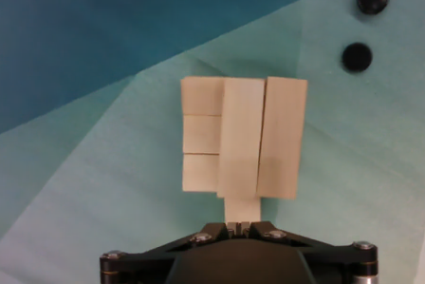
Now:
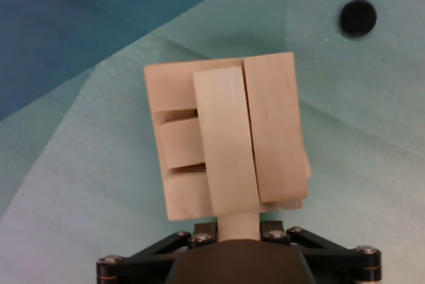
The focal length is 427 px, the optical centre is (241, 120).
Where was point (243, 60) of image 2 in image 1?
[266, 77]
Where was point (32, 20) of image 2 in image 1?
[87, 31]
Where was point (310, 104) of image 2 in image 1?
[310, 123]
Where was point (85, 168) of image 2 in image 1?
[115, 160]
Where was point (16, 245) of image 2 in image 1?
[44, 223]
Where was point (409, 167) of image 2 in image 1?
[389, 186]
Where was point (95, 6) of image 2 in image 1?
[141, 25]
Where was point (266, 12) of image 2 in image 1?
[282, 45]
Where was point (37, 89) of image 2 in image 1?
[83, 89]
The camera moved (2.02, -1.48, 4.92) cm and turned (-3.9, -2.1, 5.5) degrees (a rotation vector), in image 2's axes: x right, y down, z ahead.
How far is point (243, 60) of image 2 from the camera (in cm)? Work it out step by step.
Same point in image 1: (266, 77)
Lens distortion: small
Corrected for the turn = (266, 77) rotated by (3.9, 2.1, -5.5) degrees = (276, 44)
Parallax in x = 276 - 243 = 33 px
Pixels from centre = 276 - 241 = 35 px
Depth = (focal length × move right - pixels from centre × move ahead) / parallax = (427 × 2.02 - 35 × 4.92) / 33 = (862.54 - 172.2) / 33 = 690.34 / 33 = 20.9 cm
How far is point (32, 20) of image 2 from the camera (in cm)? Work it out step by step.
Same point in image 1: (87, 31)
Lens distortion: small
Corrected for the turn = (87, 31) rotated by (3.9, 2.1, -5.5) degrees = (93, 16)
Parallax in x = 93 - 32 = 61 px
Pixels from centre = 93 - 241 = -148 px
Depth = (focal length × move right - pixels from centre × move ahead) / parallax = (427 × 2.02 - (-148) × 4.92) / 61 = (862.54 - (-728.16)) / 61 = 1590.7 / 61 = 26.1 cm
